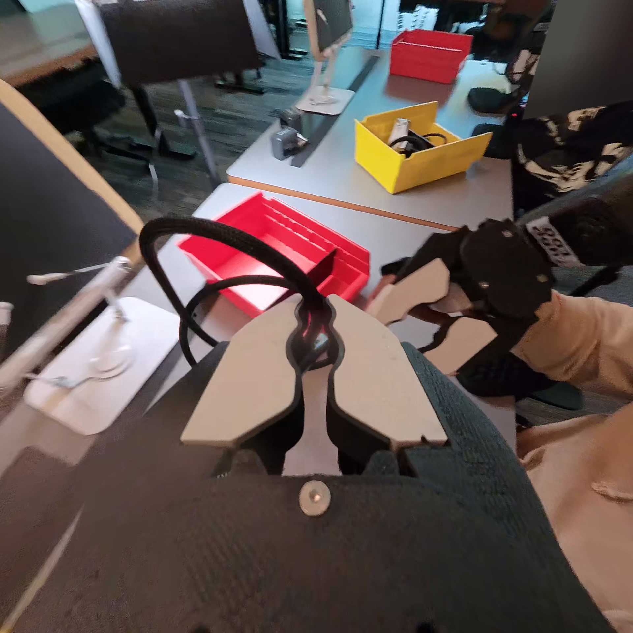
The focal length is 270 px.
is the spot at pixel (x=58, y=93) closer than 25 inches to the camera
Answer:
no
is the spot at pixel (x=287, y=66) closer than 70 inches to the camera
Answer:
no
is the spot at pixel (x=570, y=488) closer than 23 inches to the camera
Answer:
yes
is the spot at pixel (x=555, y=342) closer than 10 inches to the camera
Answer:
no
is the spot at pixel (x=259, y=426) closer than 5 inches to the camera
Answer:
yes
